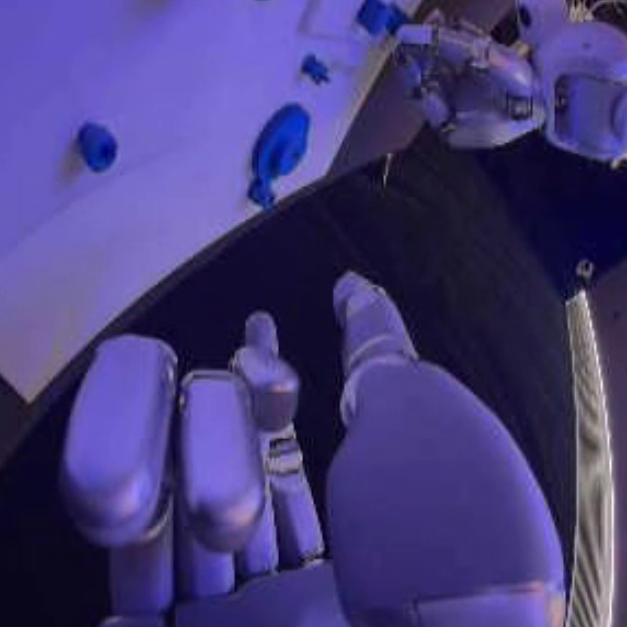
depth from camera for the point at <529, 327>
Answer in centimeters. 139 centimeters
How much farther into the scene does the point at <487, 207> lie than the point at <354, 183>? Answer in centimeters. 72 centimeters
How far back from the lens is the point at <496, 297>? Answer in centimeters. 130 centimeters
